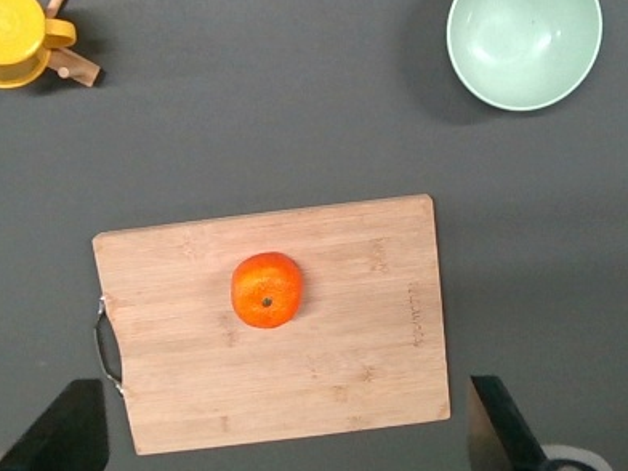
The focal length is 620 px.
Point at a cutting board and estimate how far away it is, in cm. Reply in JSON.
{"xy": [212, 380], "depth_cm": 63.1}
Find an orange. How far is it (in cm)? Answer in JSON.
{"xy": [268, 279], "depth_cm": 55.4}
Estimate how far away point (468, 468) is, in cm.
66.9
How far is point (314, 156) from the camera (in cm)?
60.2
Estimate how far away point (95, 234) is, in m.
0.61
